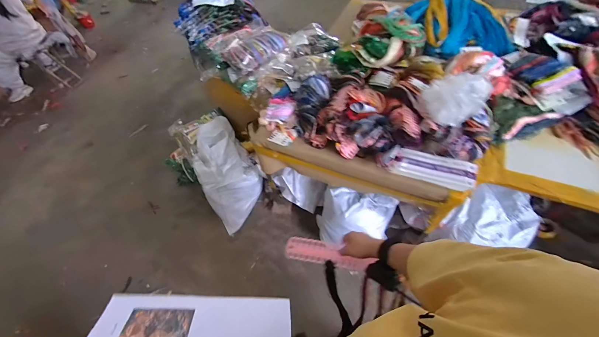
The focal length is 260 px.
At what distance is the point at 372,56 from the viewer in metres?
1.09

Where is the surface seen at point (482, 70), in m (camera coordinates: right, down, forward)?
(0.766, -0.411, 1.069)

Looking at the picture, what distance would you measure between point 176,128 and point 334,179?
0.98 meters

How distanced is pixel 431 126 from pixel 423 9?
672 millimetres

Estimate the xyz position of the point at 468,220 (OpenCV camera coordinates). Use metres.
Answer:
(0.729, 0.224, 1.100)

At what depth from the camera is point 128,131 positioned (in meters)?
2.08

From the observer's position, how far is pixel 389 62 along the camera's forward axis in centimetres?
112.6

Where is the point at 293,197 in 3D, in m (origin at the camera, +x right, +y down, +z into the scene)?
(-0.036, 0.165, 1.438)

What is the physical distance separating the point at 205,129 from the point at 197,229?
788 mm

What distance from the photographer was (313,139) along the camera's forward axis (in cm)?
104.3

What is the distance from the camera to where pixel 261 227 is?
1.58m

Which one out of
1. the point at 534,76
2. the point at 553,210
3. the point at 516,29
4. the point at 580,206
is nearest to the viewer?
the point at 580,206

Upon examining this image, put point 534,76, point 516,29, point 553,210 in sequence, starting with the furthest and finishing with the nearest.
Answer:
point 516,29, point 553,210, point 534,76

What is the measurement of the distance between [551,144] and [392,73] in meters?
0.64

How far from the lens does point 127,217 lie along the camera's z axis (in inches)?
64.07

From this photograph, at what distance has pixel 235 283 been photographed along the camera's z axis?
135.2 centimetres

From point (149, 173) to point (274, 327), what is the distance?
1725 millimetres

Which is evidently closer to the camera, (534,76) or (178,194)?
(534,76)

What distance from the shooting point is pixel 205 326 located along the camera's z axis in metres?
0.40

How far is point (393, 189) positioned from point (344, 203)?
0.35m

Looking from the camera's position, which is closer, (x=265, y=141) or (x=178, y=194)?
(x=265, y=141)

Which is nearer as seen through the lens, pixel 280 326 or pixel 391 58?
pixel 280 326

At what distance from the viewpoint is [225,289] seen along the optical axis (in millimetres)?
1321
